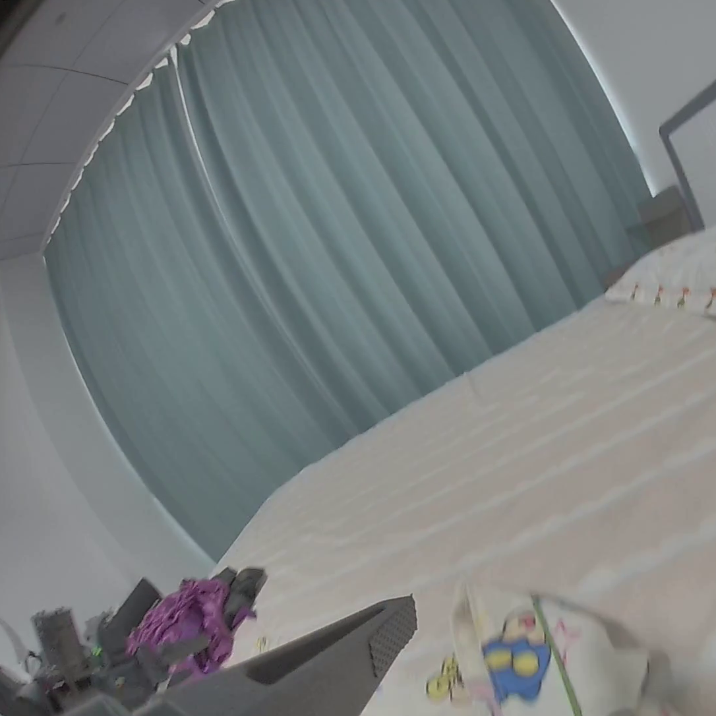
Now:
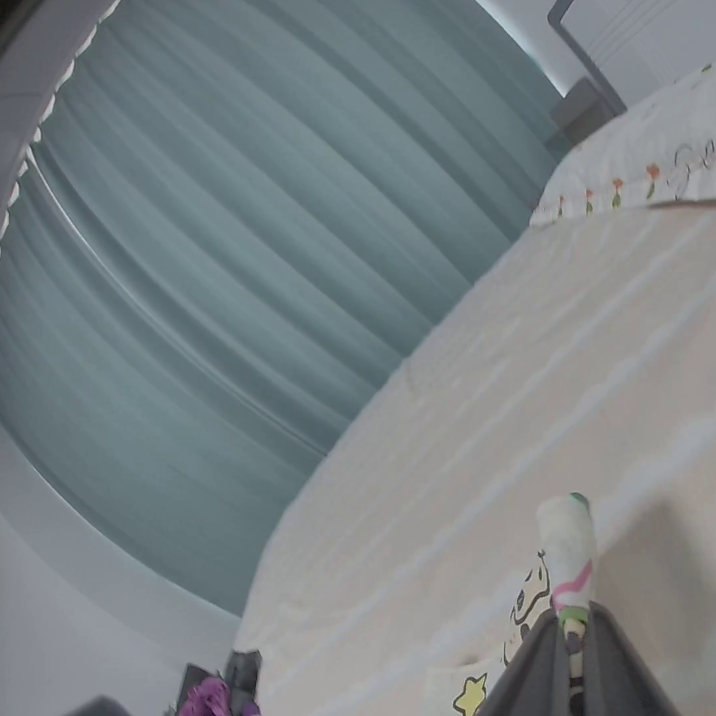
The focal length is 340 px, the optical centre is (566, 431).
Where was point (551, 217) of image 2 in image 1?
[624, 297]
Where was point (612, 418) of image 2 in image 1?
[663, 434]
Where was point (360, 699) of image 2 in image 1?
[426, 589]
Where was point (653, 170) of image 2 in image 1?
[713, 291]
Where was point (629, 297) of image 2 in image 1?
[681, 372]
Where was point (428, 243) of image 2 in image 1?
[506, 281]
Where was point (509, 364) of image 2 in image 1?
[585, 395]
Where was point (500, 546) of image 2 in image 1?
[580, 491]
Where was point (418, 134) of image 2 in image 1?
[526, 186]
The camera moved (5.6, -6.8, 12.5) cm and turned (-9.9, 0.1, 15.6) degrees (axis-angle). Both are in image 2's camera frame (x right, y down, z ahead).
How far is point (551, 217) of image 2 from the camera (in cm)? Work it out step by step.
In image 1: (624, 297)
Lens distortion: too large to triangulate
Depth by eye ≈ 61.7 cm
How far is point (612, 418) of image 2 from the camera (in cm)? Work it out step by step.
In image 1: (663, 434)
Lens distortion: small
Without the rotation = (663, 434) rotated by (9.9, -0.1, -15.6) degrees = (653, 349)
Disparity in y = 349 - 418 = -69 px
Pixels from centre = 349 - 431 = -82 px
Depth = (focal length * move down - pixels from centre * move ahead) / disparity = (340 * (-6.8) - (-82) * 12.5) / (-69) = (-2312 - (-1025)) / (-69) = -1287 / (-69) = 18.7 cm
